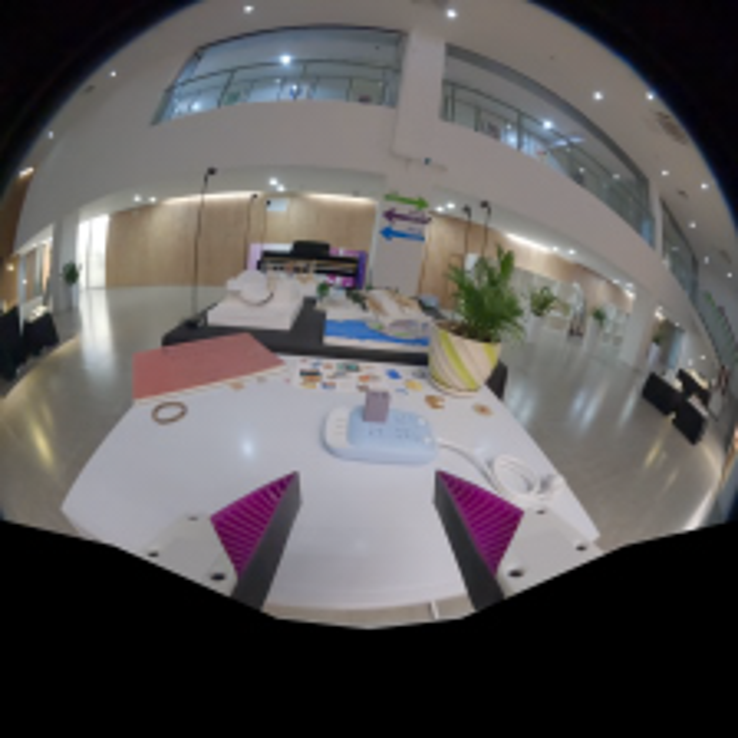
Tell me how far into the scene the surface at (509, 380) sits, measured from the camera. In m, please. Answer in JSON.
Answer: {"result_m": 2.97}
Tell me how far into the scene the surface at (284, 340) sits, measured from the camera. In m, please. Answer in JSON.
Answer: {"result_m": 0.91}
Tell me how far into the scene the surface at (373, 182) sits, measured from the camera. In m, please. Answer in JSON.
Answer: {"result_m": 3.51}
Tell me how far into the scene the surface at (433, 413) sits, measured from the camera. In m, please. Answer in JSON.
Answer: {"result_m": 0.59}
Tell me how far into the scene the surface at (479, 383) sits, measured from the camera. In m, please. Answer in JSON.
Answer: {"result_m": 0.65}
Tell me how far into the scene the surface at (588, 265) sits, measured from the camera. In m, please. Answer in JSON.
Answer: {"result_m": 5.04}
Depth reading at the surface at (512, 196) in m? Answer in JSON.
Answer: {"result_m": 3.27}
